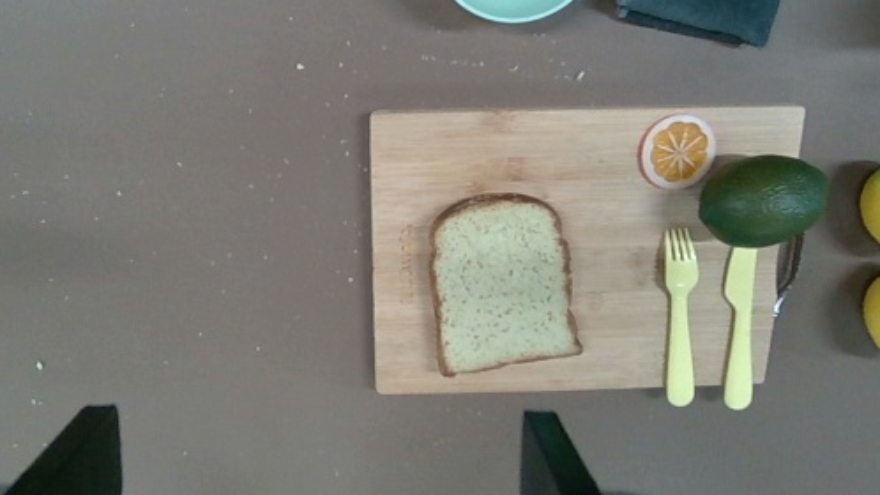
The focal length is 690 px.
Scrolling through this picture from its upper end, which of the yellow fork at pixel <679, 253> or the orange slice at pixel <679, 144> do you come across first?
The orange slice.
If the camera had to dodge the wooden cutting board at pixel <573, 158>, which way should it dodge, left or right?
Left.
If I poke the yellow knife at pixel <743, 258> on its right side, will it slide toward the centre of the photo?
Yes.
